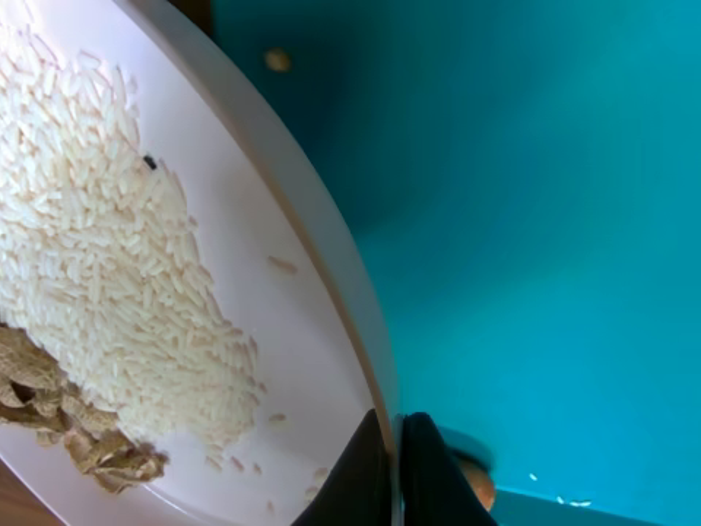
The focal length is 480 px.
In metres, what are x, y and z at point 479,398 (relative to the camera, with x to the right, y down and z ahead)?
(0.064, 0.067, 0.230)

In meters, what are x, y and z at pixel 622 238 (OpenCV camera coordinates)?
(0.106, -0.009, 0.174)

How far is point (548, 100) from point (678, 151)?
1.95 inches

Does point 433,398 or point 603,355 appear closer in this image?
point 603,355

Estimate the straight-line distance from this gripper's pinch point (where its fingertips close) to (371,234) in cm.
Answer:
11.9

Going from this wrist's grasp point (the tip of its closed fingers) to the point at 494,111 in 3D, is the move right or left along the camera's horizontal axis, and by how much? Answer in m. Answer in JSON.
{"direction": "right", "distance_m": 0.043}

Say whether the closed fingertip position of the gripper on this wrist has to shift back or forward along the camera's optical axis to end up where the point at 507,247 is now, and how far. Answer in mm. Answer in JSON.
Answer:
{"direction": "forward", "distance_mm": 95}

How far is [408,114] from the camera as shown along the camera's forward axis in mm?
177

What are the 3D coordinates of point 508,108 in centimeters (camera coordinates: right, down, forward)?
(5.7, -5.5, 16.6)

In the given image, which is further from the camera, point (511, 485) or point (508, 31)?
point (511, 485)

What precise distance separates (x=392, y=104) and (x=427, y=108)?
13 mm

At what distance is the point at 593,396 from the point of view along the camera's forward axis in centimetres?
21.1

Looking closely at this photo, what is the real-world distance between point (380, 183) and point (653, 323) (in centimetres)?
12.9

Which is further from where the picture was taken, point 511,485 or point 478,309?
point 511,485

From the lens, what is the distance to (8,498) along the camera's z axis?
1.010ft

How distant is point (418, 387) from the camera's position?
0.775 ft

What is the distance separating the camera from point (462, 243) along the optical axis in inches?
7.65

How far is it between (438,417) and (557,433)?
0.06 metres

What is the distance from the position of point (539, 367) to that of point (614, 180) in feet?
0.30

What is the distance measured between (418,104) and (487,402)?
146mm

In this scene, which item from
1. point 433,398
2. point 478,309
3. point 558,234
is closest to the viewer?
point 558,234

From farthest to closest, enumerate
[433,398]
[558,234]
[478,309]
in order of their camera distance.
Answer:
[433,398] → [478,309] → [558,234]

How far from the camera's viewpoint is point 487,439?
0.24m

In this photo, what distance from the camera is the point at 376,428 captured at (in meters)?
0.08

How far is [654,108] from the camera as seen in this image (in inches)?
5.98

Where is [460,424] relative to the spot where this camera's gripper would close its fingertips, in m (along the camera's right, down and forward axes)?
(0.048, 0.050, 0.146)

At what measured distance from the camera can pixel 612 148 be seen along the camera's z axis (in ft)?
0.53
